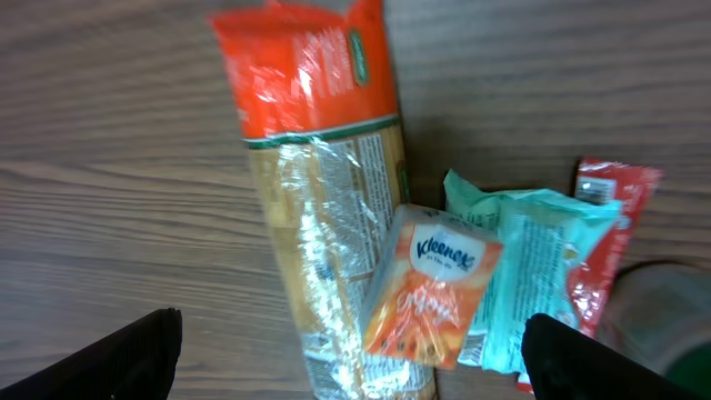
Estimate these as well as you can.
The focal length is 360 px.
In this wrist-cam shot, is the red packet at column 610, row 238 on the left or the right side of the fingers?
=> right
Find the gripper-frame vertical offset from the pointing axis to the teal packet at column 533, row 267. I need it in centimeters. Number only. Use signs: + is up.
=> -3.5
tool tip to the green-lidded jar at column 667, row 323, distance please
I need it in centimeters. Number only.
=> 15.8
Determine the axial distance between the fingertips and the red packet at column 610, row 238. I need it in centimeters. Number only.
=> 8.6
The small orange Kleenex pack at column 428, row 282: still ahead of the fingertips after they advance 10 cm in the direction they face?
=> no
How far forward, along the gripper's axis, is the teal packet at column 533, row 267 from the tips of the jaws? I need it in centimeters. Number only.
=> 7.8
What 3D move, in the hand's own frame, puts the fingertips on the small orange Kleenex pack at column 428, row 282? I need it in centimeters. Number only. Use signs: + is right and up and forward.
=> [3.5, -3.6, 6.7]
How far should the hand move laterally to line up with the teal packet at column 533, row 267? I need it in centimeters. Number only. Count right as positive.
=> 9.1
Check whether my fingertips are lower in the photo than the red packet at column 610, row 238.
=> yes
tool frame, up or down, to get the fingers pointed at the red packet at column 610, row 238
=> down
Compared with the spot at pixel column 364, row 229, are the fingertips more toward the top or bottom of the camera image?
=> bottom
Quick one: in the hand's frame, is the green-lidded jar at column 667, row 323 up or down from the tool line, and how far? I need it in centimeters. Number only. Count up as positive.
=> -4.7
